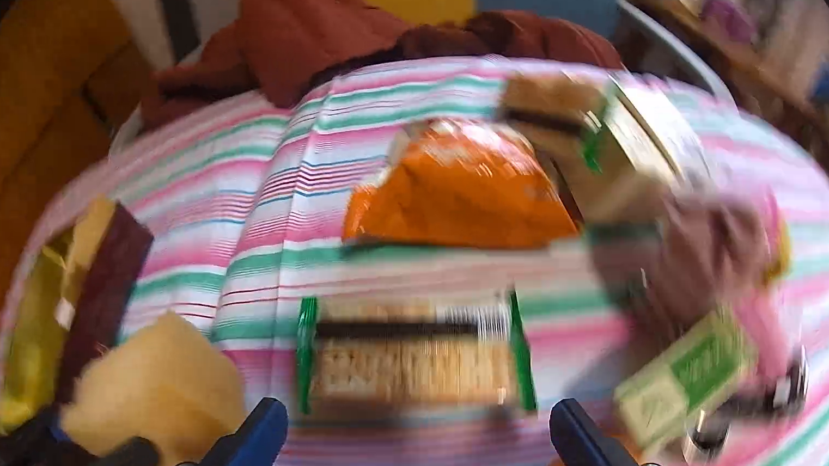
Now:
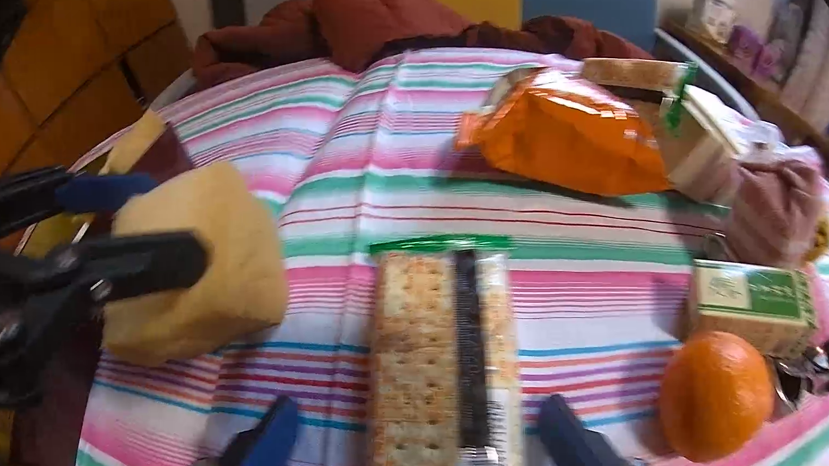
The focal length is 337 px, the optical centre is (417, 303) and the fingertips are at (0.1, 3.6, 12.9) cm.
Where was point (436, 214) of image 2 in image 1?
[343, 288]
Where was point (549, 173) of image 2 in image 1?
[447, 236]
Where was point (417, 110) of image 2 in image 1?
[334, 160]
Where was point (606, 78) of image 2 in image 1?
[526, 100]
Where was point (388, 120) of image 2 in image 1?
[306, 178]
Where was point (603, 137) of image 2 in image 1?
[494, 199]
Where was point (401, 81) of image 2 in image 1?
[324, 123]
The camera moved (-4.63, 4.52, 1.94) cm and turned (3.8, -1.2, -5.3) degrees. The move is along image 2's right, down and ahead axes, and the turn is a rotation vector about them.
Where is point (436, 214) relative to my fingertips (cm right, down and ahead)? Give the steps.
In image 1: (343, 288)
Lens distortion: small
Corrected for the turn = (343, 288) rotated by (-3.8, 1.2, 5.3) degrees = (351, 304)
Parallax in y = 304 − 214 = 90 px
Pixels from centre = 304 − 303 = 1 px
Depth = (focal length × move down − pixels from centre × move ahead) / parallax = (337 × 4.52 − 1 × 1.94) / 90 = (1523.24 − 1.94) / 90 = 1521.3 / 90 = 16.9 cm
Right of the camera = (x − centre x) × depth / focal length = (436 − 417) × 16.9 / 337 = 1.0 cm
Down from the camera = (y − centre y) × depth / focal length = (214 − 303) × 16.9 / 337 = -4.5 cm
Offset = (right, down, depth) − fingertips = (1.0, -4.5, 16.9) − (0.1, 3.6, 12.9) = (0.9, -8.1, 4.0) cm
Between the fingers? no
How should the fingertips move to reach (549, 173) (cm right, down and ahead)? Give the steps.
In image 1: (447, 236)
Lens distortion: too large to triangulate
Depth by eye ≈ 15.3 cm
Right of the camera ≈ 6.7 cm
Down from the camera ≈ -6.6 cm
Offset = (right, down, depth) − fingertips = (6.7, -6.6, 15.3) − (0.1, 3.6, 12.9) = (6.6, -10.2, 2.4) cm
Between the fingers? no
